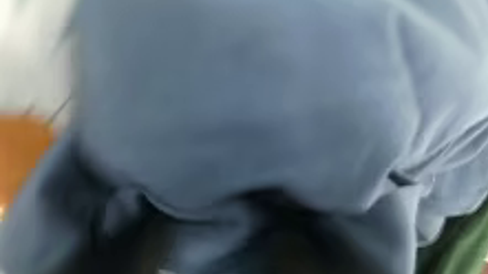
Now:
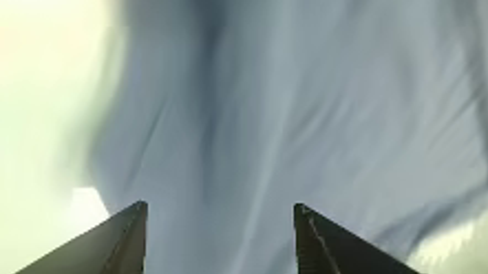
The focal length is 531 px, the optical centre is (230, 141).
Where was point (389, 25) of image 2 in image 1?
out of view
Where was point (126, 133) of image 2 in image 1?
out of view
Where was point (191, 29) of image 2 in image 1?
out of view
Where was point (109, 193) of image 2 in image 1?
out of view
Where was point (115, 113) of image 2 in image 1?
out of view
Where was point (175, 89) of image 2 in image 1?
out of view
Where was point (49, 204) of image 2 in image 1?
out of view
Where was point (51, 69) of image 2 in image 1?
out of view
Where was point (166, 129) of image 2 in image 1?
out of view
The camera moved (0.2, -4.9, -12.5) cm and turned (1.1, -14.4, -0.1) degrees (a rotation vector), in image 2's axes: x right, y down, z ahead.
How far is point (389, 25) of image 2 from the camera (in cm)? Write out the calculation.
Match in image 1: out of view, so can't triangulate
Depth by eye ~ 32.3 cm
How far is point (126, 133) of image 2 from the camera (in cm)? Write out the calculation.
Match in image 1: out of view, so can't triangulate
Depth by eye ~ 24.6 cm
